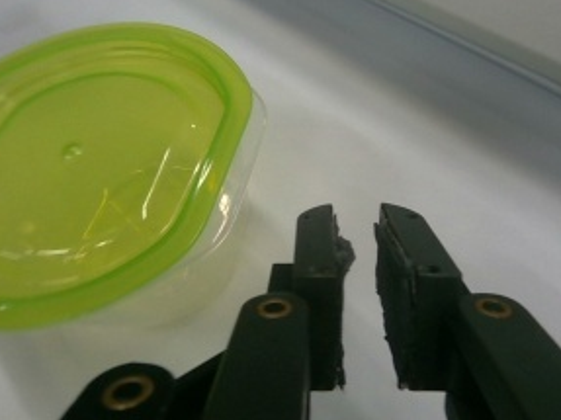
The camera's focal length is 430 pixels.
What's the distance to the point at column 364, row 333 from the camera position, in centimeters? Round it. ~14 centimeters.
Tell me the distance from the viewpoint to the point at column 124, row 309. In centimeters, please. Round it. ~17 centimeters.
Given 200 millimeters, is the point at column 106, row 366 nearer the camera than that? Yes.
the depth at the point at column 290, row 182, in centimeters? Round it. ~18 centimeters.
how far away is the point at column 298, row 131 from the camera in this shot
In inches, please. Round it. ~8 inches.
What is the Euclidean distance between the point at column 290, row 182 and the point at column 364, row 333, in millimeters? ~70 millimeters.
